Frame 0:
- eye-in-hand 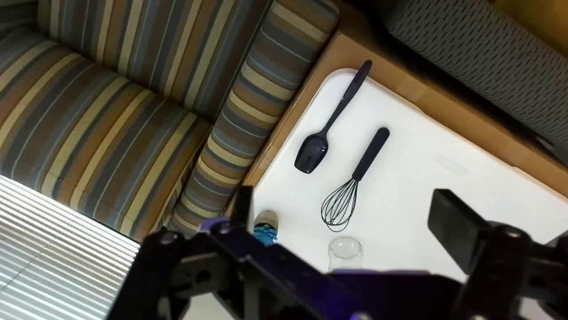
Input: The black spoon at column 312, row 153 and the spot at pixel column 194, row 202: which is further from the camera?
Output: spot at pixel column 194, row 202
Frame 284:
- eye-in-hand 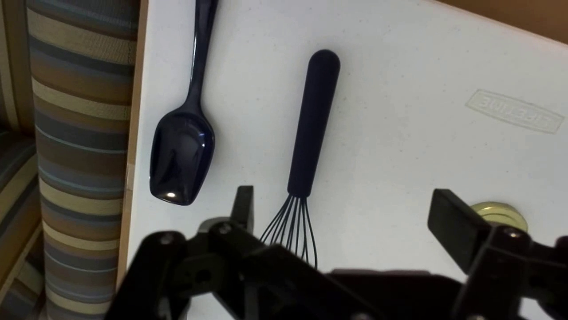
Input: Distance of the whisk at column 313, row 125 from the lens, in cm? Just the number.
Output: 26.8
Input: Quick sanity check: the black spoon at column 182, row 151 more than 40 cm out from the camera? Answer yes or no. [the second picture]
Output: No.
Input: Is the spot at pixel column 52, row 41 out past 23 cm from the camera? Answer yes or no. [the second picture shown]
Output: Yes.
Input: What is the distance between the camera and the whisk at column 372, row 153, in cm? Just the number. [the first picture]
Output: 65.8
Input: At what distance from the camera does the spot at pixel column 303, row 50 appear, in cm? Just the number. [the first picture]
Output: 64.1
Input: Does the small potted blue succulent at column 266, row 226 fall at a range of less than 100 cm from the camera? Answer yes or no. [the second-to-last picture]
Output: Yes.
